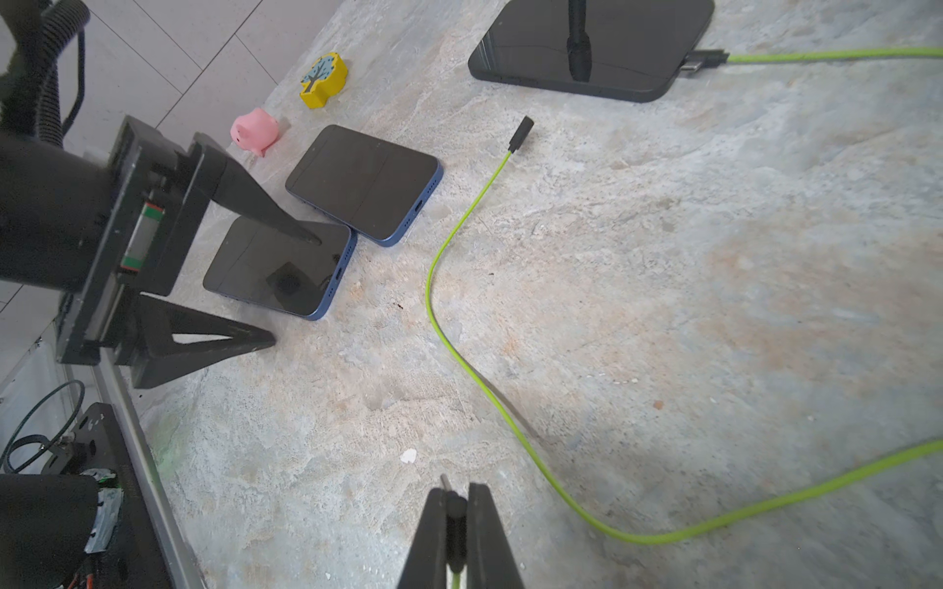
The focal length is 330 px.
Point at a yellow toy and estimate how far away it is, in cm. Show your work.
Position in the image: (322, 82)
Edge pixels: (303, 101), (342, 62)
Apparent size = sqrt((342 - 303)^2 + (101 - 62)^2) = 55 px
Actual size: about 5.4 cm
Distance = focal length * actual size / apparent size = 330 * 5.4 / 55 = 32.4 cm
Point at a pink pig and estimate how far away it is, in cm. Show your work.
Position in the image: (253, 131)
Edge pixels: (242, 147), (268, 113)
Apparent size = sqrt((268 - 242)^2 + (147 - 113)^2) = 43 px
Actual size: about 4.3 cm
Distance = focal length * actual size / apparent size = 330 * 4.3 / 43 = 33.0 cm
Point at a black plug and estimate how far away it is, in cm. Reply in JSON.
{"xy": [525, 125], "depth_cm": 20.1}
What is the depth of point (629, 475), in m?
0.132
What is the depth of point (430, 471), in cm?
16.4
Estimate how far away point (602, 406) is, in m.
0.145
